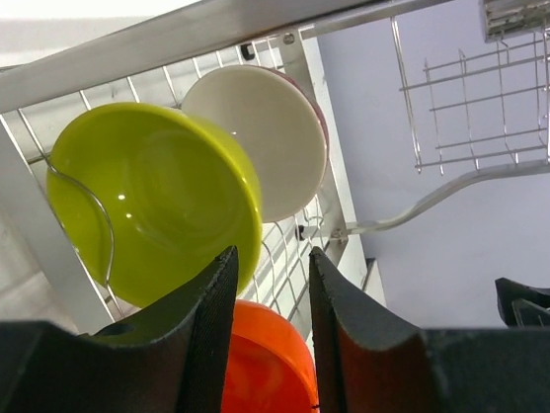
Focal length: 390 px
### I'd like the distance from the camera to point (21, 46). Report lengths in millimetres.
235 millimetres

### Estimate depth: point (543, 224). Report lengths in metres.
0.775 metres

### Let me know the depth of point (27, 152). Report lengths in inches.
9.1 inches

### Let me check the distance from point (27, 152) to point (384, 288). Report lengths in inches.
35.7 inches

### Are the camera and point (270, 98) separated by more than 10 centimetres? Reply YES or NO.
YES

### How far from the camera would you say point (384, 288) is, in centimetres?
99.0 centimetres

